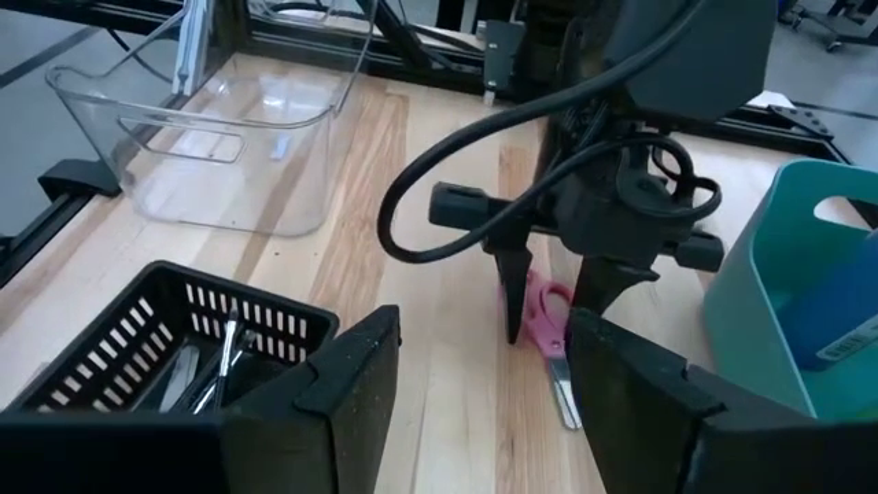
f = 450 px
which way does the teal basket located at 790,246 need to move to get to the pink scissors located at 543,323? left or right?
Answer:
Left
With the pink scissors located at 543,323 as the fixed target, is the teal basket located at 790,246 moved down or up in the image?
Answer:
Down
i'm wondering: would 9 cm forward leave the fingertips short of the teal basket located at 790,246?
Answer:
Yes
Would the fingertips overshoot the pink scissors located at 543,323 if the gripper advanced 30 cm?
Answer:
Yes
